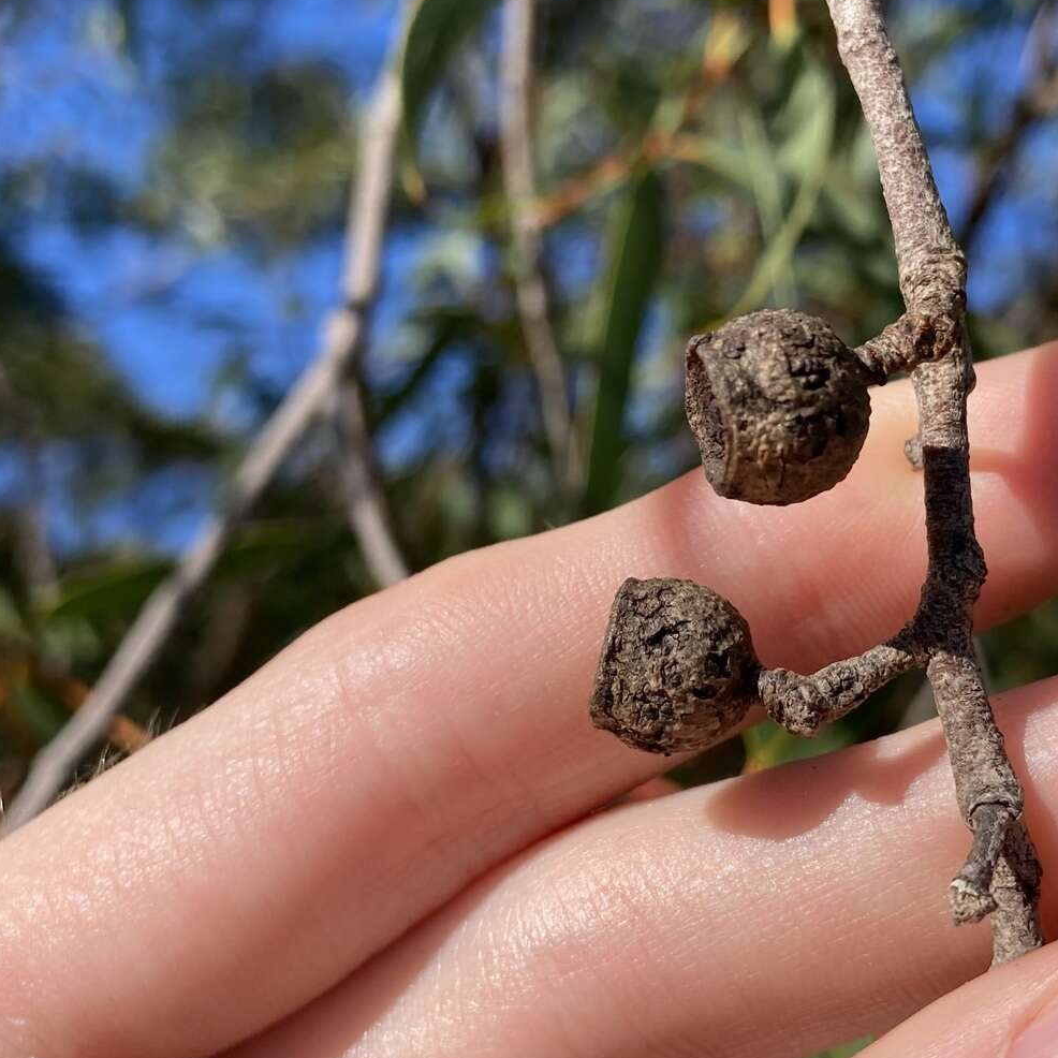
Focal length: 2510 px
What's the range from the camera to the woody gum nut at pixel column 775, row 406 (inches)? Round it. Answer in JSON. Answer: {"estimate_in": 7}
